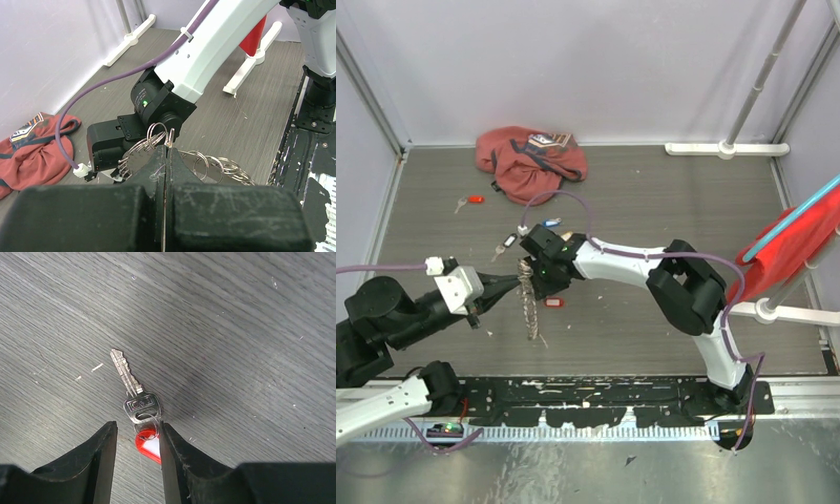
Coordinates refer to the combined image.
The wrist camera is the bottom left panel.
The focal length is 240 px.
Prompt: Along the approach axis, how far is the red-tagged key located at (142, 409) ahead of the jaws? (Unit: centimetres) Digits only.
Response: 1.2

